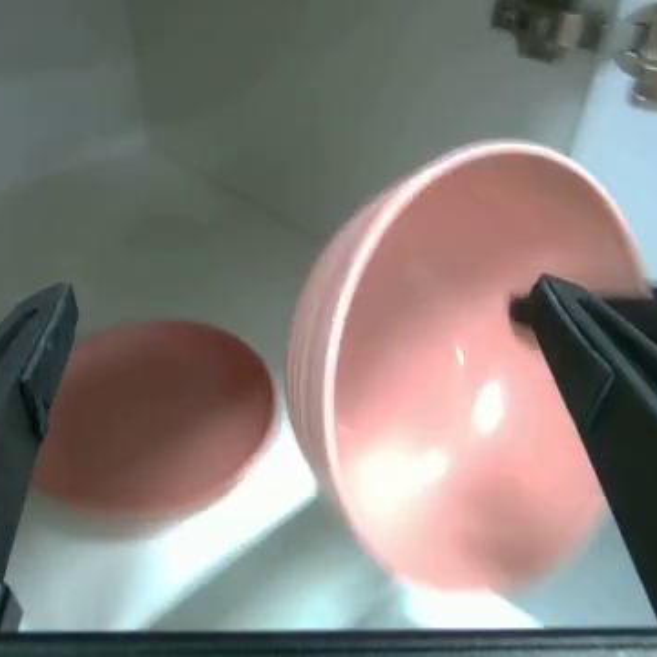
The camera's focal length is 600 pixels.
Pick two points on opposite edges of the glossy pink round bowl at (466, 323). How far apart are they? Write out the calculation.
Real size ≈ 14.9 cm
Opposite edges: (414, 581), (503, 142)
Size in the image = √((503 - 414)² + (581 - 142)²) = 448 px
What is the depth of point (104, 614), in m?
0.311
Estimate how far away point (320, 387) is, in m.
0.176
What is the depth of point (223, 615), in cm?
58.9
